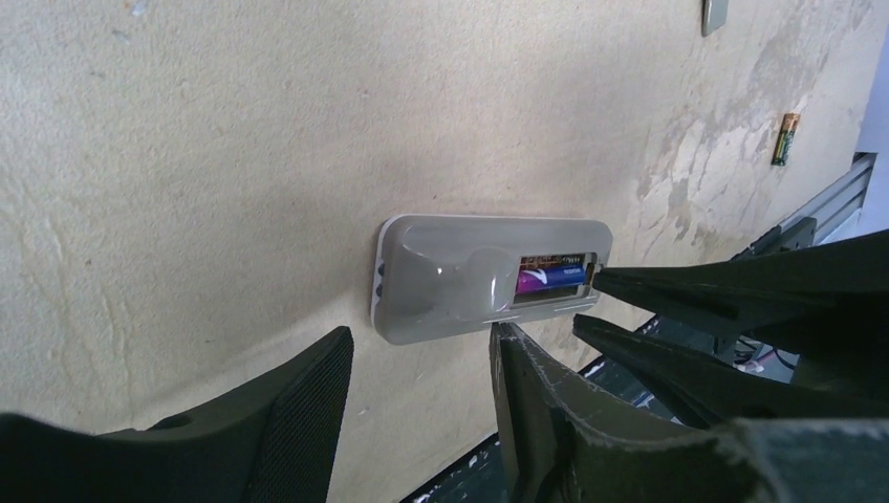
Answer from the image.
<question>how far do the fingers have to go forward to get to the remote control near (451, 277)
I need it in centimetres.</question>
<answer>approx. 2.5 centimetres</answer>
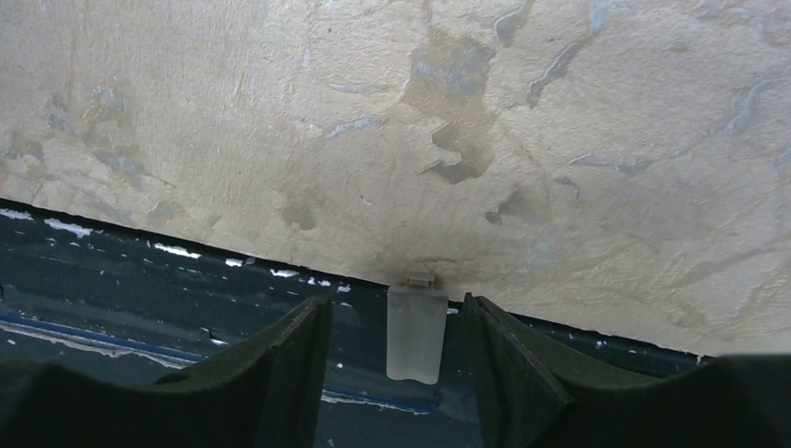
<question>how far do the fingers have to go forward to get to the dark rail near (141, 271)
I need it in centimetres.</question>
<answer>approx. 2.3 centimetres</answer>
